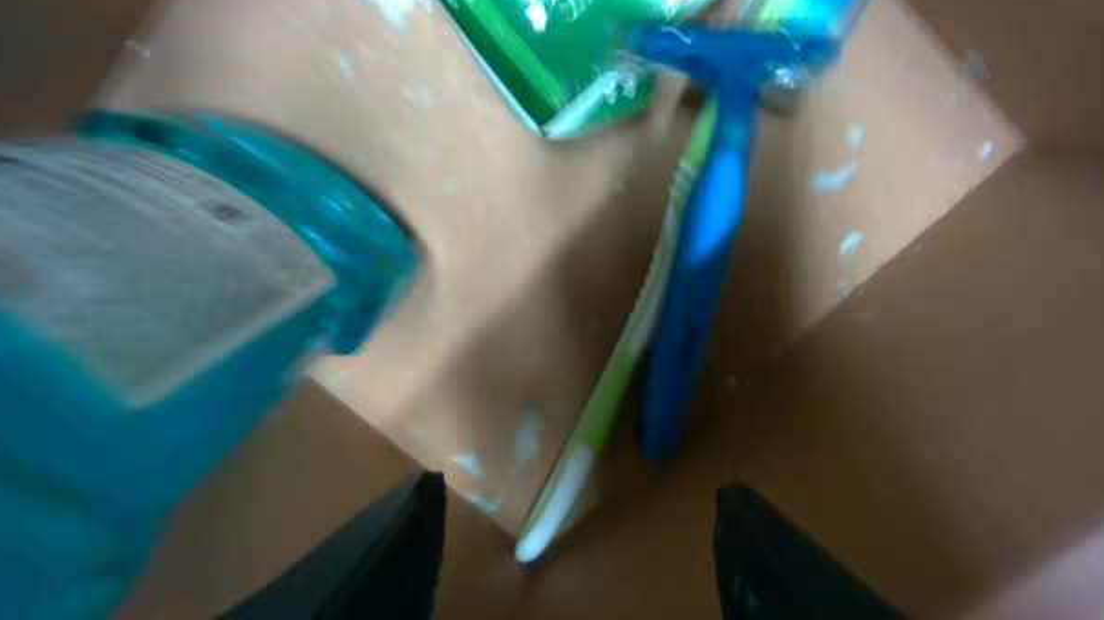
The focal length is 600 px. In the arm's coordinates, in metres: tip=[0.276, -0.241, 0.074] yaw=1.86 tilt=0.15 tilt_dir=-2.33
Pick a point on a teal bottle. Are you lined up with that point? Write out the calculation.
Teal bottle: at (201, 262)
Spot straight below the gripper: (594, 327)
Offset right in the picture ≈ -0.060 m
Offset up in the picture ≈ 0.037 m
Picture right, in the arm's axes = (cos(yaw), sin(yaw)) = (cos(1.86), sin(1.86)) = (-0.285, 0.958)
Picture up, in the arm's axes = (-sin(yaw), cos(yaw)) = (-0.958, -0.285)
Move = offset right · picture right + offset up · picture up = -0.060 · (-0.285, 0.958) + 0.037 · (-0.958, -0.285) = (-0.018, -0.068) m
Goal = tip + move = (0.276, -0.241) + (-0.018, -0.068) = (0.258, -0.309) m
Distance to move = √((-0.018)² + (-0.068)²) = 0.070 m
Lined up (within 0.02 m)? 0.070 ≥ 0.02, so no
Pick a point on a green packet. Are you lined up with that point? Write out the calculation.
Green packet: at (543, 13)
Spot straight below the gripper: (594, 327)
Offset right in the picture ≈ -0.009 m
Offset up in the picture ≈ 0.077 m
Picture right, in the arm's axes = (cos(yaw), sin(yaw)) = (cos(1.86), sin(1.86)) = (-0.285, 0.958)
Picture up, in the arm's axes = (-sin(yaw), cos(yaw)) = (-0.958, -0.285)
Move = offset right · picture right + offset up · picture up = -0.009 · (-0.285, 0.958) + 0.077 · (-0.958, -0.285) = (-0.071, -0.031) m
Goal = tip + move = (0.276, -0.241) + (-0.071, -0.031) = (0.205, -0.272) m
Distance to move = √((-0.071)² + (-0.031)²) = 0.077 m
Lined up (within 0.02 m)? 0.077 ≥ 0.02, so no
